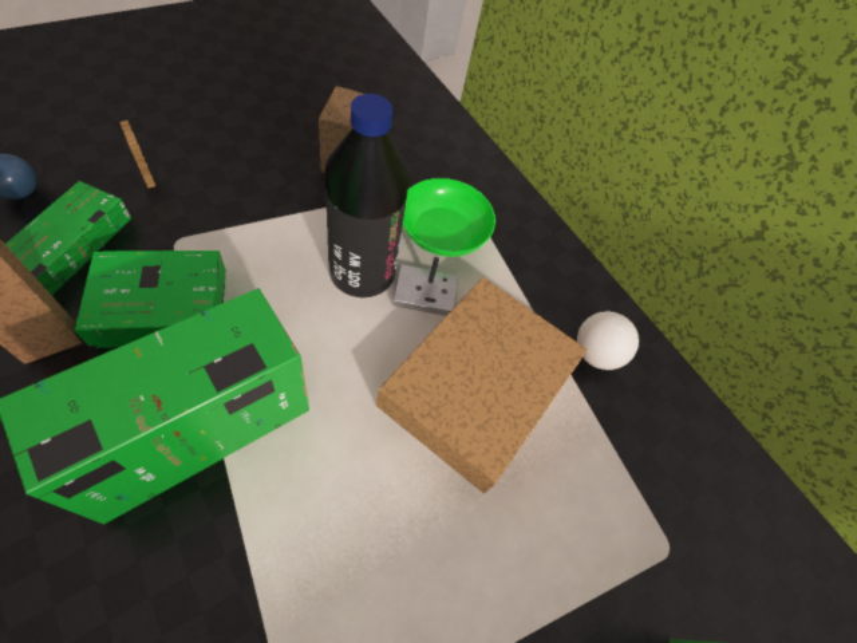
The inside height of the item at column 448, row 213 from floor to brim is 2.6 cm.
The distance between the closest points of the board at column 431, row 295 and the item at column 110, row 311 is 16.3 cm.
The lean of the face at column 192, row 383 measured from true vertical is 90 deg.
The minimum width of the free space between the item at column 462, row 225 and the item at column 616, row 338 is 13.0 cm.
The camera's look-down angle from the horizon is 59 deg.
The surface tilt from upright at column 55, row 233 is 90 deg.
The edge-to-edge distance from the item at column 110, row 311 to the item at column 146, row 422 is 3.5 cm.
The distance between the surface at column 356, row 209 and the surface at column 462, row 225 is 19.6 cm.
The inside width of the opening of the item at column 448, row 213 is 10.2 cm.
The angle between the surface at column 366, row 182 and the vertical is 29 deg.
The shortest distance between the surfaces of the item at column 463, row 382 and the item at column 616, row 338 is 0.6 cm.
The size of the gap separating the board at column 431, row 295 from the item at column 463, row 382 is 0.4 cm.
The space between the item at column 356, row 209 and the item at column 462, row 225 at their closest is 1.9 cm.
